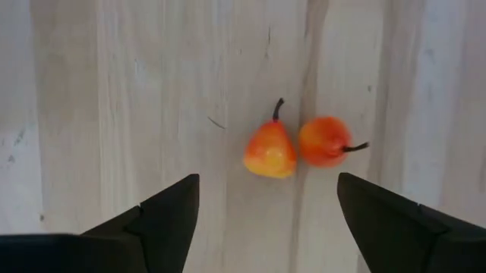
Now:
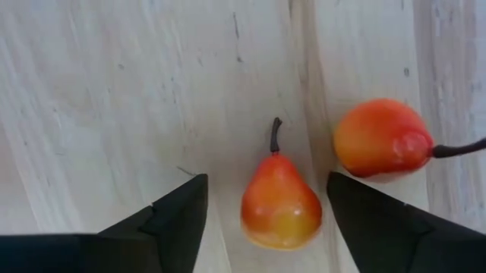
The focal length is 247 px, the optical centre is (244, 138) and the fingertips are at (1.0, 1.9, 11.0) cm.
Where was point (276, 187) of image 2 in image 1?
[271, 139]
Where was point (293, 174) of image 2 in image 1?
[283, 135]
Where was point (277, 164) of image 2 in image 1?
[274, 126]
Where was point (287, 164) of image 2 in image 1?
[280, 128]
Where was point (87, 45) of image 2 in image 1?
[170, 25]
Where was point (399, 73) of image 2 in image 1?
[365, 88]
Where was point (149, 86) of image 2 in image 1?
[203, 60]
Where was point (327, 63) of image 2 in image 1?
[321, 73]
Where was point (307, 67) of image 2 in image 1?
[308, 74]
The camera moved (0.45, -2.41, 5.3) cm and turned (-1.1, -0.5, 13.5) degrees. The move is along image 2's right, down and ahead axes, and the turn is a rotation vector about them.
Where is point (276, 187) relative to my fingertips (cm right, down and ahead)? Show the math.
Match in image 1: (271, 139)
Lens distortion: small
Corrected for the turn = (271, 139) rotated by (1.1, 0.5, -13.5) degrees = (272, 128)
Shift in y = 128 - 187 = -59 px
Pixels from centre = 128 - 138 = -10 px
Depth = (focal length · move down - pixels from centre · move ahead) / shift = (247 · (-2.41) - (-10) · 5.3) / (-59) = (-595.27 - (-53)) / (-59) = -542.27 / (-59) = 9.2 cm
Right of the camera = (x - centre x) · depth / focal length = (276 - 244) · 9.2 / 247 = 1.2 cm
Down from the camera = (y - centre y) · depth / focal length = (187 - 138) · 9.2 / 247 = 1.8 cm
Offset = (right, down, depth) - fingertips = (1.2, 1.8, 9.2) - (1.0, 1.9, 11.0) = (0.2, -0.1, -1.8) cm
Between the fingers? yes
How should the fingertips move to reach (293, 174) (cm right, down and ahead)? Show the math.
Match in image 1: (283, 135)
Lens distortion: small
Corrected for the turn = (283, 135) rotated by (1.1, 0.5, -13.5) degrees = (283, 121)
Shift in y = 121 - 174 = -53 px
Pixels from centre = 121 - 138 = -17 px
Depth = (focal length · move down - pixels from centre · move ahead) / shift = (247 · (-2.41) - (-17) · 5.3) / (-53) = (-595.27 - (-90.1)) / (-53) = -505.17 / (-53) = 9.5 cm
Right of the camera = (x - centre x) · depth / focal length = (293 - 244) · 9.5 / 247 = 1.9 cm
Down from the camera = (y - centre y) · depth / focal length = (174 - 138) · 9.5 / 247 = 1.4 cm
Offset = (right, down, depth) - fingertips = (1.9, 1.4, 9.5) - (1.0, 1.9, 11.0) = (0.9, -0.5, -1.5) cm
Between the fingers? yes
